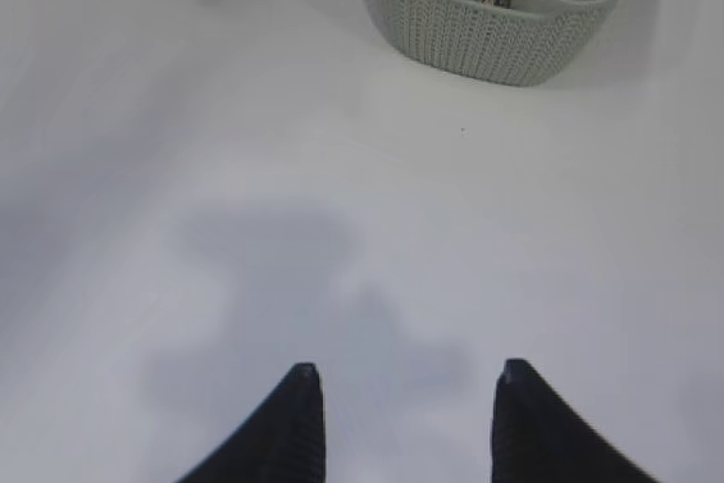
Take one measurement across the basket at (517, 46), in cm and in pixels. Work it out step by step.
Actual size ≈ 13.7 cm
Edge pixels: (382, 24), (599, 24)
Size in pixels = 599 - 382 = 217 px
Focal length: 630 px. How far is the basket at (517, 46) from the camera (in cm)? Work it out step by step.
Depth = focal length · actual size / size in pixels = 630 · 13.7 / 217 = 39.8 cm
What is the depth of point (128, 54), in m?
0.407
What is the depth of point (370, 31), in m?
0.432
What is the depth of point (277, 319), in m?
0.347
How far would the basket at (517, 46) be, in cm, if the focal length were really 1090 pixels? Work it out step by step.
Depth = focal length · actual size / size in pixels = 1090 · 13.7 / 217 = 68.8 cm
